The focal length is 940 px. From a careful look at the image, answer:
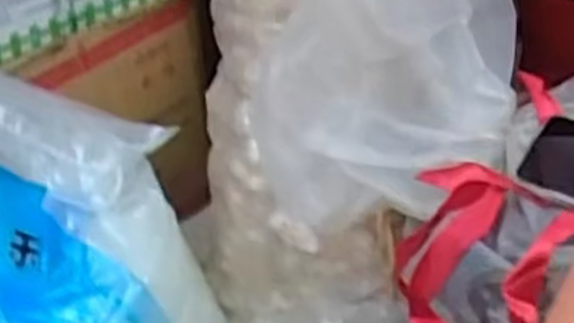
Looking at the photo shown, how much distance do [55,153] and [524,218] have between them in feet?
1.279

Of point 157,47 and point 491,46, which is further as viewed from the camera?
point 157,47

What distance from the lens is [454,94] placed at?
2.335 ft

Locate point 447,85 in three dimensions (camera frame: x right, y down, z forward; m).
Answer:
(0.122, -0.058, 0.710)

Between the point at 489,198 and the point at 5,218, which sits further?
the point at 5,218

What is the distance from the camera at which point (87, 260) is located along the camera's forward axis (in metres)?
0.757

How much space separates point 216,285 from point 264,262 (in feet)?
0.264

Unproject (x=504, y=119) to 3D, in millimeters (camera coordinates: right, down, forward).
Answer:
(166, -32, 710)

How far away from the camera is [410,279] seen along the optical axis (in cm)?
71.4

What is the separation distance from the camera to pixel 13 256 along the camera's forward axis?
2.480 feet

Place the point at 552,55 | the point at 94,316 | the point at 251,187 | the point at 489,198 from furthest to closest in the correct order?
the point at 552,55 > the point at 251,187 > the point at 94,316 > the point at 489,198

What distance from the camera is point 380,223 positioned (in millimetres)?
778

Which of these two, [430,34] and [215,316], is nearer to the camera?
[430,34]

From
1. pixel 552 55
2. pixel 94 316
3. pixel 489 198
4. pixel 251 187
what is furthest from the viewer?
pixel 552 55

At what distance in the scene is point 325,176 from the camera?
28.16 inches

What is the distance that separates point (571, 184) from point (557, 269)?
367mm

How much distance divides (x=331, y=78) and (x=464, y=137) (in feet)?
0.362

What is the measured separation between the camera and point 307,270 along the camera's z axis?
80.6cm

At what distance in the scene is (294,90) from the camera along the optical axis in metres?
0.704

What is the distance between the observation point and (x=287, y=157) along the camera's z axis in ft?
2.376

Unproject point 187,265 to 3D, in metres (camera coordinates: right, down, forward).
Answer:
(-0.086, 0.089, 0.833)

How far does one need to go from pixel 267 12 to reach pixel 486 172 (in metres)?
0.248

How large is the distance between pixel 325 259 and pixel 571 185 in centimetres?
31.7
